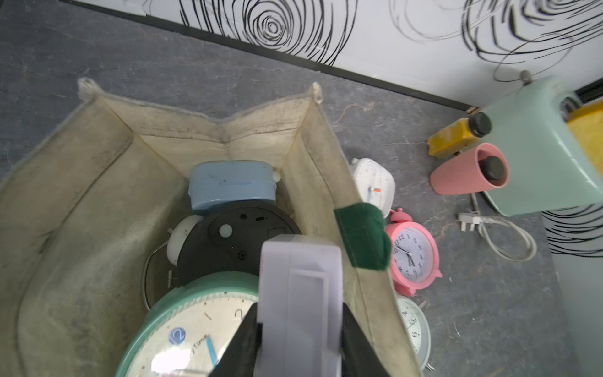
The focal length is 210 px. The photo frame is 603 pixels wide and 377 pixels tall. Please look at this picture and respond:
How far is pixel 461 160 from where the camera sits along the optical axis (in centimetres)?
38.6

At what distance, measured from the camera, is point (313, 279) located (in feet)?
0.25

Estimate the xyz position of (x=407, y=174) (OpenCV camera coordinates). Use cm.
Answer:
(22.8, -3.2, 44.5)

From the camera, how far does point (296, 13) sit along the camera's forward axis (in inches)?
15.16

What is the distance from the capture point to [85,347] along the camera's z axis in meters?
0.12

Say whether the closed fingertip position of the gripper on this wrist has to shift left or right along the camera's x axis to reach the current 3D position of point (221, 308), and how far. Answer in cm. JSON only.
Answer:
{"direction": "left", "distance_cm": 5.5}

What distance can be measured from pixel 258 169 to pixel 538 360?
26.62 inches

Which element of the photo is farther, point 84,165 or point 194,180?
point 194,180

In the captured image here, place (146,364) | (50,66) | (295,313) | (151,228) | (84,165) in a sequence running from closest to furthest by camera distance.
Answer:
(295,313) → (84,165) → (146,364) → (151,228) → (50,66)

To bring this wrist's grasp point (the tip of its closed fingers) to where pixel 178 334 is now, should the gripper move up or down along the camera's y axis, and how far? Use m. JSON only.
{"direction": "down", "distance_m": 0.039}

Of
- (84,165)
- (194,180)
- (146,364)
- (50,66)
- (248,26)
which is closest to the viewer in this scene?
(84,165)

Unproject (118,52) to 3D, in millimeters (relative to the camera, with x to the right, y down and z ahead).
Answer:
(-284, -203, 330)

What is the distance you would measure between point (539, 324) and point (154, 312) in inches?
28.44

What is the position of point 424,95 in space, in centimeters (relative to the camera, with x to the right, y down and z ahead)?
(31.5, -22.3, 53.1)

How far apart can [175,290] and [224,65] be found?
1.178 feet

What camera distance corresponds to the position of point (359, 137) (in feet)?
1.41

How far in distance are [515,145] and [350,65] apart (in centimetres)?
35.5

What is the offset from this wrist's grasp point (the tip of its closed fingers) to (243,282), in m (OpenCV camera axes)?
(-0.043, 0.015, 0.064)

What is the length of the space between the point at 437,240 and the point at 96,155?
0.52 metres

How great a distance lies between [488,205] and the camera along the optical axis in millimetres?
491

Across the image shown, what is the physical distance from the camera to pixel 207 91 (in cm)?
35.8

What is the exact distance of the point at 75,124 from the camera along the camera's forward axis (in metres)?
0.10

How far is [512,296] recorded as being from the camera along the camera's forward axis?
1.489ft

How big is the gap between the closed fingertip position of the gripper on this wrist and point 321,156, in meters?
0.09

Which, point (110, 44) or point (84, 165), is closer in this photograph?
point (84, 165)

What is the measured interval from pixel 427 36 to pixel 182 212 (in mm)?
526

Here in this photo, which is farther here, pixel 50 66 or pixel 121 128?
pixel 50 66
